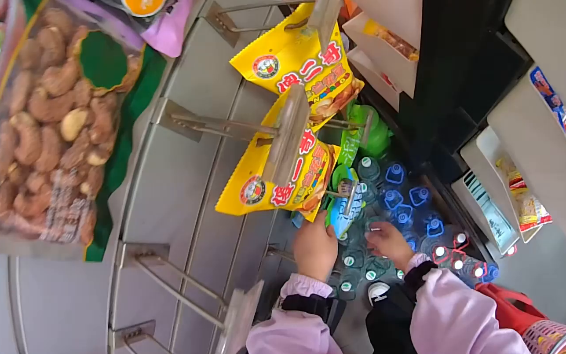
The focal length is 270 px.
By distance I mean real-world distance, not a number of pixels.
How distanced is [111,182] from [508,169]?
68.6cm

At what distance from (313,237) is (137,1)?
1.181 ft

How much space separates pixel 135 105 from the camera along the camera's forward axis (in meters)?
0.17

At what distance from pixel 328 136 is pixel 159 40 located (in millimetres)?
484

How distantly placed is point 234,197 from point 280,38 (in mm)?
154

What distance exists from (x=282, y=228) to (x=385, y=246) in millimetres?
203

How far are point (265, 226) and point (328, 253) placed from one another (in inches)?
5.01

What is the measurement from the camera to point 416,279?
1.227 feet

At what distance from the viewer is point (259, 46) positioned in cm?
23.4

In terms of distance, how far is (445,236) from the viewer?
91.3 centimetres

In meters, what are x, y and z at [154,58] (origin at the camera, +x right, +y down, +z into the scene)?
(-0.098, -0.088, 0.174)

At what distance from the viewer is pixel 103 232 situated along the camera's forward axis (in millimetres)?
161

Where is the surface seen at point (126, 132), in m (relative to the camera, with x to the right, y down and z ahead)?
(-0.113, -0.030, 0.170)

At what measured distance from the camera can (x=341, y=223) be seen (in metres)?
0.54

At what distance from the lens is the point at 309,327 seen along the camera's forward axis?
281 millimetres

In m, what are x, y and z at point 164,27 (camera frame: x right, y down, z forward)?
(-0.090, -0.111, 0.168)

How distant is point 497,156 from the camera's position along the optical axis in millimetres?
485

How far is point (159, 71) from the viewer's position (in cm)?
18.6
